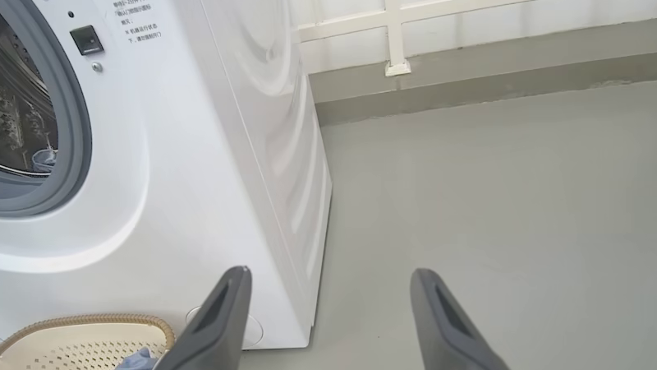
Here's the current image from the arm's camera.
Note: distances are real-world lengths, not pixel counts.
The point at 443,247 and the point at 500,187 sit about 20 cm from each other.
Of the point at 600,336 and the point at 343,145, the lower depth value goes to the point at 600,336.
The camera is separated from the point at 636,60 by 99 cm.
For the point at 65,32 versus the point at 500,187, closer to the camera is the point at 65,32.
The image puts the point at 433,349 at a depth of 9 cm.
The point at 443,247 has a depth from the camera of 69 cm.
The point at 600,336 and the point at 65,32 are 67 cm apart.
